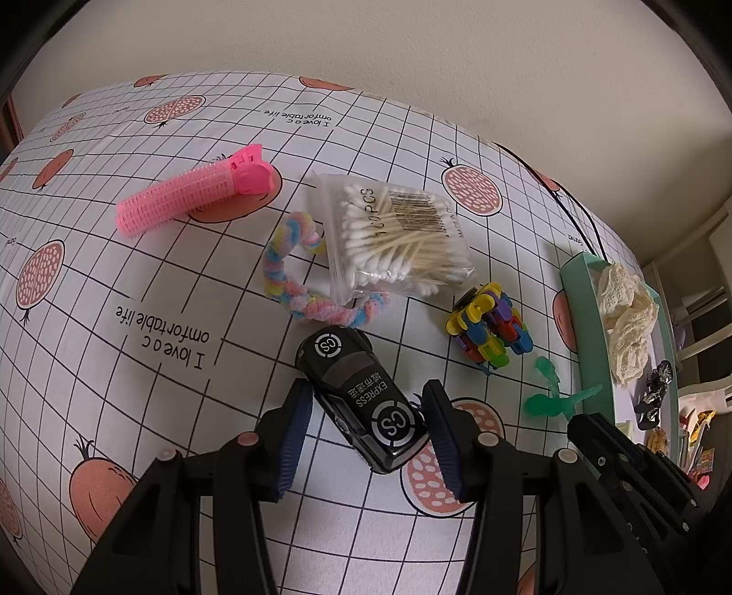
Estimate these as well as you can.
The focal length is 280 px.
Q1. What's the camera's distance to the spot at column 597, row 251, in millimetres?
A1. ~253 millimetres

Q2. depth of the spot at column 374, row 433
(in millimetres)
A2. ~100 millimetres

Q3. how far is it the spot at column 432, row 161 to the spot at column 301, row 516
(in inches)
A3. ~10.7 inches

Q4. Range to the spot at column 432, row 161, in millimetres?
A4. ~219 millimetres

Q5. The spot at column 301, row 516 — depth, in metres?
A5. ~0.103 metres

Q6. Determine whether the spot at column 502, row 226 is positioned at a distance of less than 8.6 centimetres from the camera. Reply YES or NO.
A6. NO

